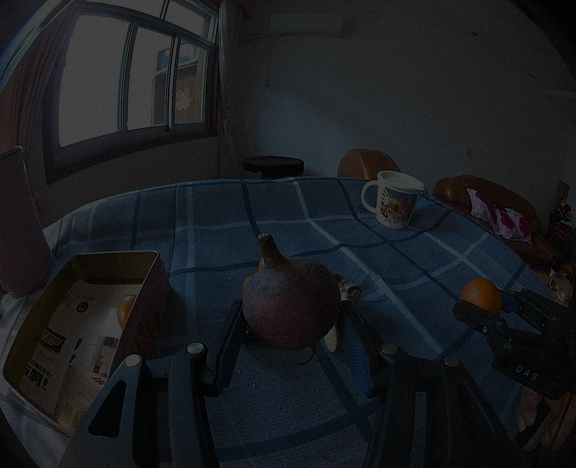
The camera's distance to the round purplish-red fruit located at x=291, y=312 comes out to four inches.
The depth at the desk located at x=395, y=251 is thirteen inches.
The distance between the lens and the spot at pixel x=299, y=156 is ninety-five inches.
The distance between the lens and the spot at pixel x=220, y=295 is nine inches.
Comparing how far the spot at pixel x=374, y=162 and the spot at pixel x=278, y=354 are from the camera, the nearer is the spot at pixel x=278, y=354.
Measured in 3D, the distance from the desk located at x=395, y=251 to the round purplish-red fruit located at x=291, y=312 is twelve inches.
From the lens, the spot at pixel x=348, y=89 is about seventy-five inches away.
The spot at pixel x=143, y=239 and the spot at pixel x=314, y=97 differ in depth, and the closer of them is the spot at pixel x=143, y=239.
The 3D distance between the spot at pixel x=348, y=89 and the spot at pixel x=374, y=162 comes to fifty-three inches.
